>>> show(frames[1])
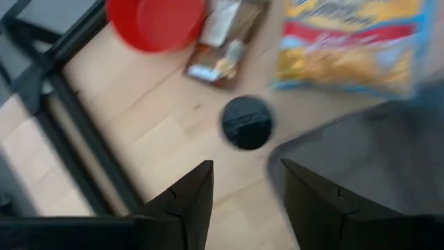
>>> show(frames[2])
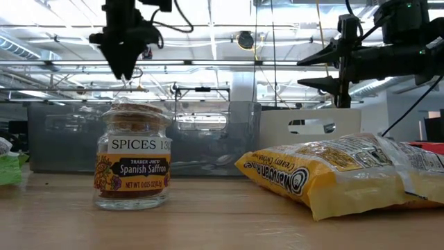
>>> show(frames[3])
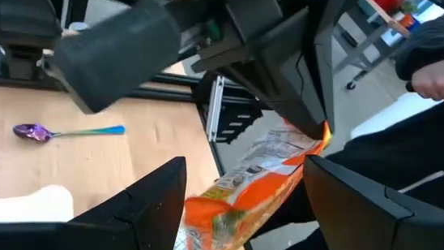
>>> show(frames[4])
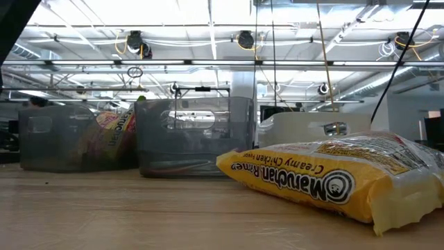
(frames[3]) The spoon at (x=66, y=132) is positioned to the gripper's left.
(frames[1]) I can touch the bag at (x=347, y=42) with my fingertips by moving 3.9in to the right, 2.3in up and 4.5in forward.
